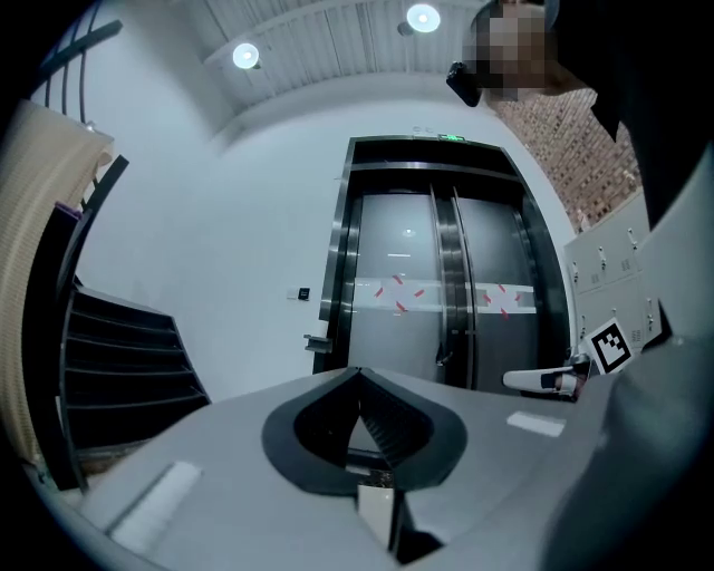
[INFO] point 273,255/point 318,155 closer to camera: point 273,255
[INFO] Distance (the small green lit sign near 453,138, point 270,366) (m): 2.88
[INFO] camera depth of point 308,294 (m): 1.19
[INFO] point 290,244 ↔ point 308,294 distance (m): 0.49
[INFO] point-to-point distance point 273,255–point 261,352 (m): 0.80
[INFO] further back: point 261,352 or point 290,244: point 290,244
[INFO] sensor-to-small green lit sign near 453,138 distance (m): 1.40
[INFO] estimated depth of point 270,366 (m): 1.09
